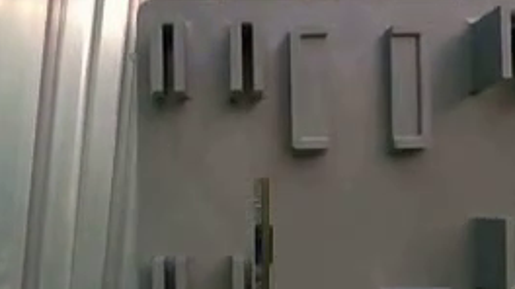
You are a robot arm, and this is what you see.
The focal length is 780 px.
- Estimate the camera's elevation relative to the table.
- The lens's height over the table is 37.6 centimetres.
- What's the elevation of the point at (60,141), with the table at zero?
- Relative to the table, the height of the point at (60,141) is 0.0 centimetres.
